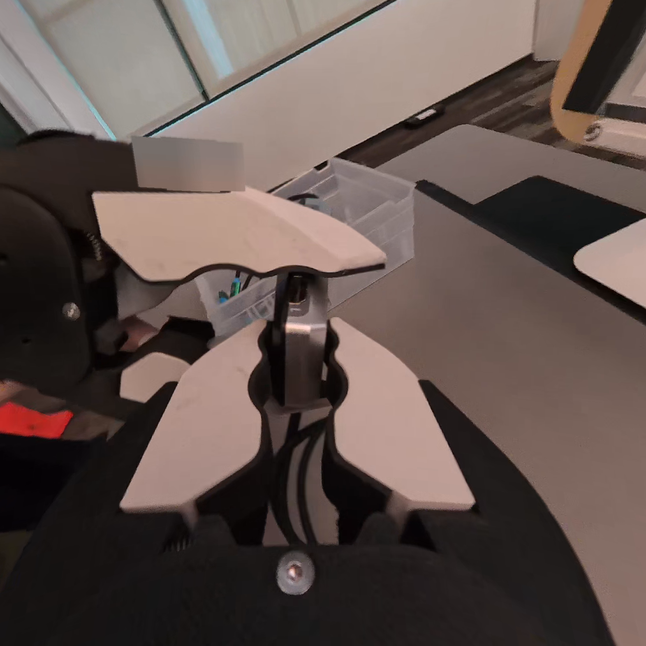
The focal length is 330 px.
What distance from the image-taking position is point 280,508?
0.283 meters

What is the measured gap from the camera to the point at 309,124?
263.9 centimetres

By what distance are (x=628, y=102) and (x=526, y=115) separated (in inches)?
100.07

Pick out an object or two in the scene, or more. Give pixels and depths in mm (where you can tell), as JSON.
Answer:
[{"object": "tabletop", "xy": [503, 374], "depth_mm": 313}, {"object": "bin", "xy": [367, 212]}, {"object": "switch", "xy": [296, 368], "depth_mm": 106}]

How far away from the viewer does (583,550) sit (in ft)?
0.702

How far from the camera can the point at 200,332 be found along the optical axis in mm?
142

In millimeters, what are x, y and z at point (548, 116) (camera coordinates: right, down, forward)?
(1329, -1217, 2156)

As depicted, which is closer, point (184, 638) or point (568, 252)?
point (184, 638)

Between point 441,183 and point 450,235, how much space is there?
0.152 m

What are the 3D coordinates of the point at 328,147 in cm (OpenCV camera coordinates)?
(2.5, -141.0, 277.4)

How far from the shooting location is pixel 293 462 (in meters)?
0.313

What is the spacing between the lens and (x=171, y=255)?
103 mm

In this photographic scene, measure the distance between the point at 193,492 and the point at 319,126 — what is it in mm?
3037

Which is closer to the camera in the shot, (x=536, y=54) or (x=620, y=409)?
(x=620, y=409)

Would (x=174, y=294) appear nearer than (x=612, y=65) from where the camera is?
No

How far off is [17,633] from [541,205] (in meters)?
0.559

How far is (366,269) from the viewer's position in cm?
11.5

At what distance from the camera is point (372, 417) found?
0.082 metres
